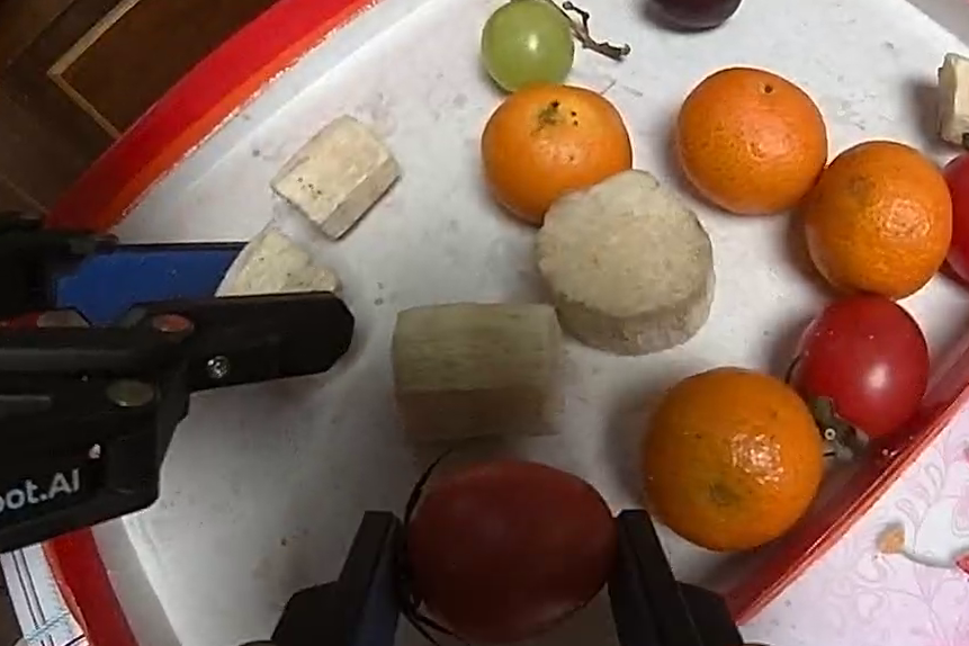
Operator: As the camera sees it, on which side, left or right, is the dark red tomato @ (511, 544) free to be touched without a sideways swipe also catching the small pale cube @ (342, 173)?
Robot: right
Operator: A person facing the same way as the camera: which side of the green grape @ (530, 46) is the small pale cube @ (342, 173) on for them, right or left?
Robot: left
